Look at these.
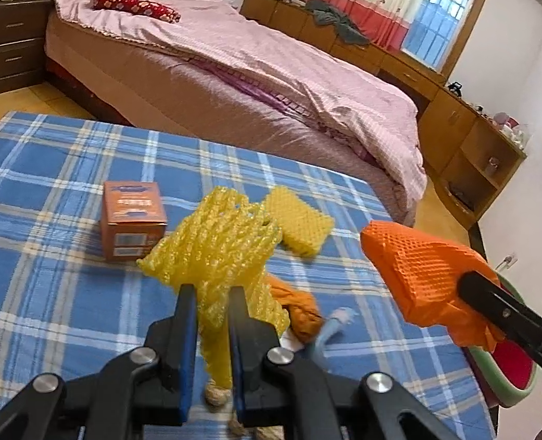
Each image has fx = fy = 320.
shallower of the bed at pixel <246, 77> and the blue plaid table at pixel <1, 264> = blue plaid table
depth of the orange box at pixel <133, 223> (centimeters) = 20.8
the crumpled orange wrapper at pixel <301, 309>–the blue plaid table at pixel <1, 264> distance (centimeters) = 22.8
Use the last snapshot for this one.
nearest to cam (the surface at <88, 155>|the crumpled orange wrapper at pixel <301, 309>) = crumpled orange wrapper at pixel <301, 309>
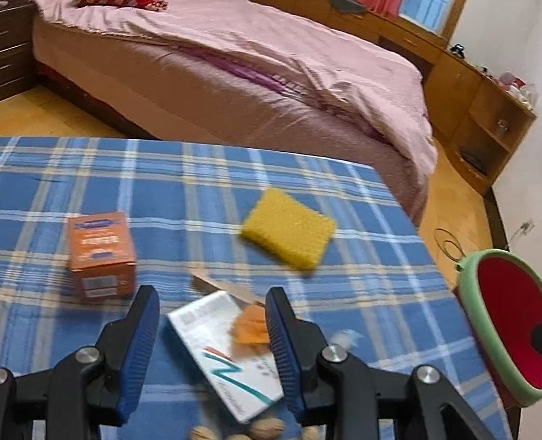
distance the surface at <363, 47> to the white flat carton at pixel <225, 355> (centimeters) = 210.9
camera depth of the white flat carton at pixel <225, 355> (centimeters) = 19.3
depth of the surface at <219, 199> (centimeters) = 32.5
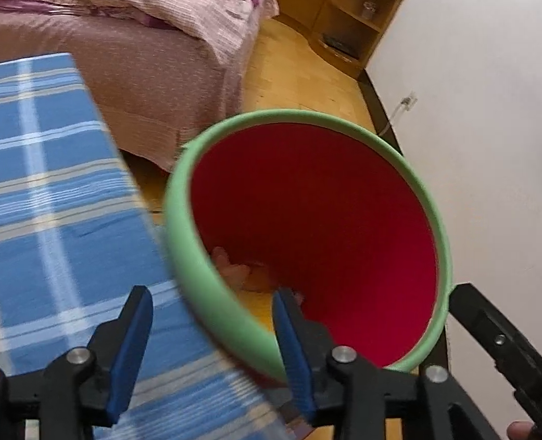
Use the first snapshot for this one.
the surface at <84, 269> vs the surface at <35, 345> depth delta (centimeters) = 5.8
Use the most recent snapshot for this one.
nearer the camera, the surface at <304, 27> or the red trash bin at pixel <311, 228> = red trash bin at pixel <311, 228>
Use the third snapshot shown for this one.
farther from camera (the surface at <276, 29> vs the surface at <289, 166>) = surface at <276, 29>
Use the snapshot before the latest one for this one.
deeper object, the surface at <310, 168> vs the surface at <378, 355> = surface at <310, 168>
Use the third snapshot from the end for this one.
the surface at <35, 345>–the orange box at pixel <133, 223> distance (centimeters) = 11.0
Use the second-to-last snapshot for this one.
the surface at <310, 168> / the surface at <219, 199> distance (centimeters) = 15.1
